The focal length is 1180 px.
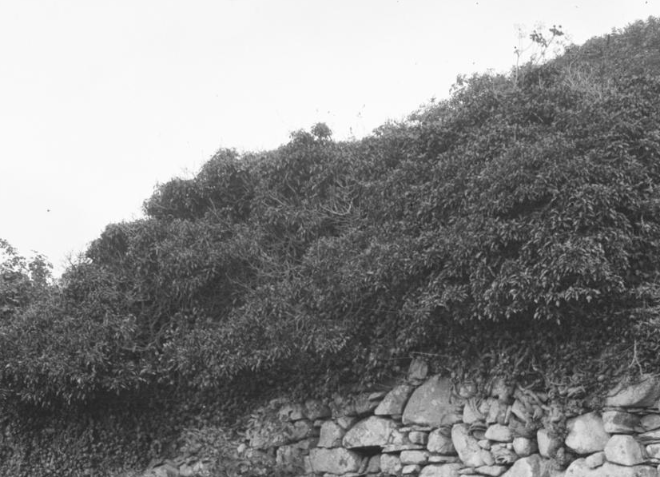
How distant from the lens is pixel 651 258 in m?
9.31

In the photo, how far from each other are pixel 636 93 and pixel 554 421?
2.91 m

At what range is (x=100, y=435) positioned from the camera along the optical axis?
39.2ft

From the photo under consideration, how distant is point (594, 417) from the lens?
911 cm

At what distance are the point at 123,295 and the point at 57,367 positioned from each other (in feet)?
3.27

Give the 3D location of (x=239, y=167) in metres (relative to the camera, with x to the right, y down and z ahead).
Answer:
(-0.93, -0.72, 12.06)

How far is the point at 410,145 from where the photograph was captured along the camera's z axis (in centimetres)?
1081

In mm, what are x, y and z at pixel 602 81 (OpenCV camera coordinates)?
(2429, -1389, 10779)

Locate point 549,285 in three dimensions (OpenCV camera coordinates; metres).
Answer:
(1.67, 0.37, 9.10)

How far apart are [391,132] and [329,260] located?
1.47m

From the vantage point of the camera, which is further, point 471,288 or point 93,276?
point 93,276

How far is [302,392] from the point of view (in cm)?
1074

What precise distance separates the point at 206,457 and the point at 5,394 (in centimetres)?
298

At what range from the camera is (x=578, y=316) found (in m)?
9.21

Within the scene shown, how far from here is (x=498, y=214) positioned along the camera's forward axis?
9.61m

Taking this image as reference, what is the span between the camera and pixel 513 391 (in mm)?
9593

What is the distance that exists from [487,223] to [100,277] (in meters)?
4.49

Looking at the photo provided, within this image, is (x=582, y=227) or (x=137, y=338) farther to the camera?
(x=137, y=338)

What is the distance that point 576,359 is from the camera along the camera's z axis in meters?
9.22

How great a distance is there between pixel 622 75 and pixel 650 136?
1117 mm
